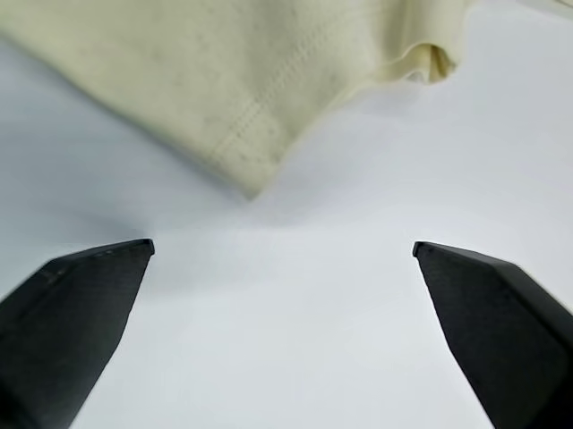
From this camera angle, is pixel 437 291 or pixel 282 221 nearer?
pixel 437 291

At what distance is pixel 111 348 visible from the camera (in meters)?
0.078

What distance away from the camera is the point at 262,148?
94mm

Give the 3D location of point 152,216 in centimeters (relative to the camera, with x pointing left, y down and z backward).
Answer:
(4.8, -0.5, -9.9)

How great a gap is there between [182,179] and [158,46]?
40 mm

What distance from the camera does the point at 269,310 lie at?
11.8 centimetres

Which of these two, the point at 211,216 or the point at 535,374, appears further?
the point at 211,216

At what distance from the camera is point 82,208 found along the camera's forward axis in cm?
9.3

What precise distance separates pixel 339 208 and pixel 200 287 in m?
0.067

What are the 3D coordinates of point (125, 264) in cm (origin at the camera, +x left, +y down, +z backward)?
(4.8, 1.0, -8.2)

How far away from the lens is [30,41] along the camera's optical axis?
0.068 m

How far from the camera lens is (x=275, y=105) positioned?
9.1cm

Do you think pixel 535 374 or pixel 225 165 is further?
pixel 225 165

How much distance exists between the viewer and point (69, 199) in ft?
0.301

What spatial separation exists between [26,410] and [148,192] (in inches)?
2.64

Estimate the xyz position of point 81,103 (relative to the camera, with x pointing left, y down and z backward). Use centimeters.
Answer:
(6.2, -3.9, -8.3)

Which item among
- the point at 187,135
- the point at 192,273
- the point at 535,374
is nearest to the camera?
the point at 535,374

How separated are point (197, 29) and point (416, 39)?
7.7cm

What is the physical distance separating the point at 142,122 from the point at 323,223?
76mm

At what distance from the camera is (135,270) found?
8.5 centimetres

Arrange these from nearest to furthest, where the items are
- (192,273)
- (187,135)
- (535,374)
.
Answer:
(535,374)
(187,135)
(192,273)

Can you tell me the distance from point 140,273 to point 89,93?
0.179 feet

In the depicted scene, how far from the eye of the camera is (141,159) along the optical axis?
0.306ft
